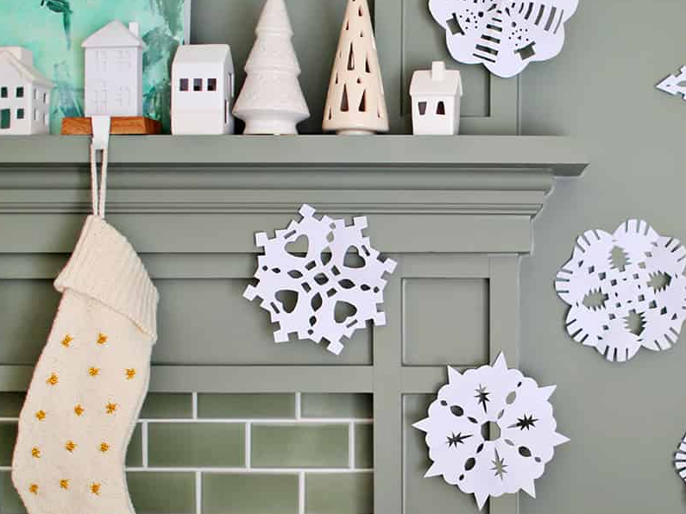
- Give me the range from the camera to the small white ceramic house at 114,71. Measure in m.
- about 1.72 metres
- Tell me how far into the scene the cream knit stocking at 91,420 sits, measured from the camera. Measure in m.
- about 1.66 metres
- Given 3 metres, is the stocking cuff at 110,274 nearer the camera than that? Write 1 for yes and 0 for no.
- 1
- distance the stocking cuff at 110,274 and the small white ceramic house at 114,71
Measure in m.
- about 0.29 metres
- the depth at the wooden block on mantel at 115,127 in m?
- about 1.68 metres
- I'd like the distance from the camera to the surface at 566,15. Measure in m.
- about 1.76 metres
